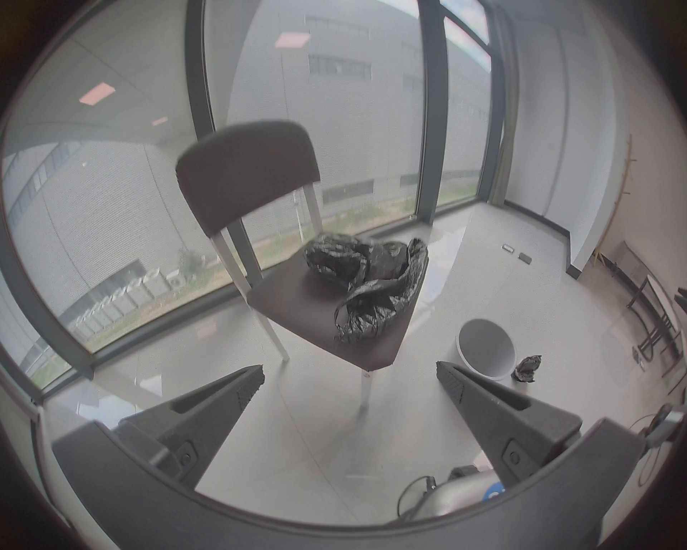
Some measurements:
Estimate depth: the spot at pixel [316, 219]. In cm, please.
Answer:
63.4 cm.
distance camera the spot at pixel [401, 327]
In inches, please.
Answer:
13.1 in.
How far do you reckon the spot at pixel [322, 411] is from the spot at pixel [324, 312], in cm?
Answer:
46.0 cm.
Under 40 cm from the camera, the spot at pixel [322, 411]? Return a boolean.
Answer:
False
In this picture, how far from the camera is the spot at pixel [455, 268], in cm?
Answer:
111.0 cm.
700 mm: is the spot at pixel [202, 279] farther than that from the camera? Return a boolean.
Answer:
True
